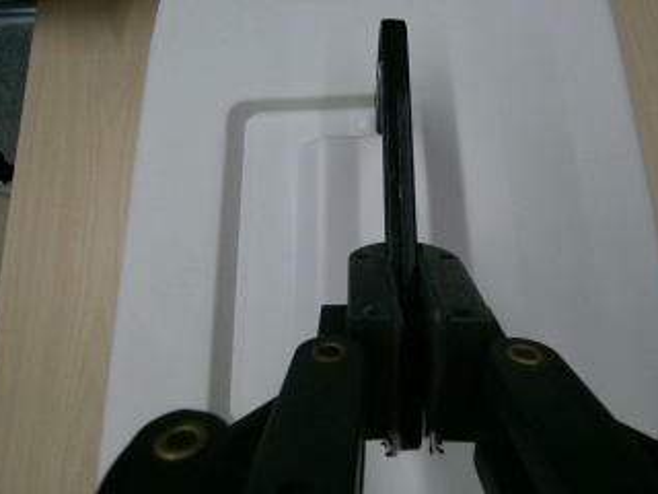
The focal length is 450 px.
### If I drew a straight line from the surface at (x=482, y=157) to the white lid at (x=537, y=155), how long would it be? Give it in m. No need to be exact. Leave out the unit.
0.02

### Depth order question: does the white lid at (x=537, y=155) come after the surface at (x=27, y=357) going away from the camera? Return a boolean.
false

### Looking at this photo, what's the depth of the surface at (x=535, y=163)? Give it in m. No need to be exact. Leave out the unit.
0.17

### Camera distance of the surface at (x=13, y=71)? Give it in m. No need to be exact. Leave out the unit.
1.16

